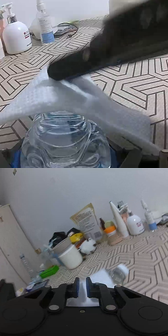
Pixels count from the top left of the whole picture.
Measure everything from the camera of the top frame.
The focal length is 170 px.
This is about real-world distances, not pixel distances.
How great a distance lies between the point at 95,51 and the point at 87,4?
2.328 ft

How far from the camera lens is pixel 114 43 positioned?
3.19 inches

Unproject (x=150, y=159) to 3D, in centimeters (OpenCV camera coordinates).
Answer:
(3.9, 4.2, 8.9)

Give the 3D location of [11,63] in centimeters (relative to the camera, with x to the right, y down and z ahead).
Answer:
(-17.2, -5.3, 38.7)

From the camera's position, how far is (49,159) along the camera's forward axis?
0.109 m

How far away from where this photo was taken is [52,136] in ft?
0.379

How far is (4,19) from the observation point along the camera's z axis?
41.8 centimetres

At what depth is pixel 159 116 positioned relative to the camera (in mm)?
193

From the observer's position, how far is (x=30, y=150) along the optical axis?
110mm

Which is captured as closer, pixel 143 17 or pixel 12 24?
pixel 143 17

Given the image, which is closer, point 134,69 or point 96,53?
point 96,53

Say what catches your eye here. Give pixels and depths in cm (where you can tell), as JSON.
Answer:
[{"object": "worktop", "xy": [165, 87], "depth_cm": 24.3}, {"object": "white cloth", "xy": [53, 99]}, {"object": "clear bottle", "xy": [65, 154]}]

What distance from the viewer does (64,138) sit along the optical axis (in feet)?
0.379

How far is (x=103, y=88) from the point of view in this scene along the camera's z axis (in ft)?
0.865

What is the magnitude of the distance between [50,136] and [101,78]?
0.626ft

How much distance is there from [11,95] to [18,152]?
0.179 meters

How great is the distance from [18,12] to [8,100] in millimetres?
449

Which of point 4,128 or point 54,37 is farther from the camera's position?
point 54,37
